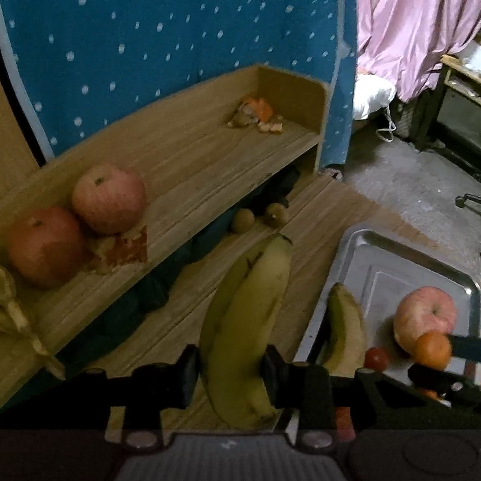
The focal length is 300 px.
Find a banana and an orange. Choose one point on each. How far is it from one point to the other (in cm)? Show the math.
Banana: at (244, 309), depth ~ 12.8 cm
Orange: at (432, 349), depth ~ 17.3 cm
Difference across the image ~ 14.1 cm
Depth difference = 17.3 - 12.8 = 4.5 cm
Distance = sqrt(difference across the image**2 + depth difference**2) = sqrt(14.1**2 + 4.5**2) = 14.8 cm
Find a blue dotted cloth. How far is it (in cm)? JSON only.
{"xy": [91, 61], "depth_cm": 19.1}
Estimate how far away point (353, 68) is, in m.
0.382
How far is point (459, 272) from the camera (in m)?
0.290
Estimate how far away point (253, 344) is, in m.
0.132
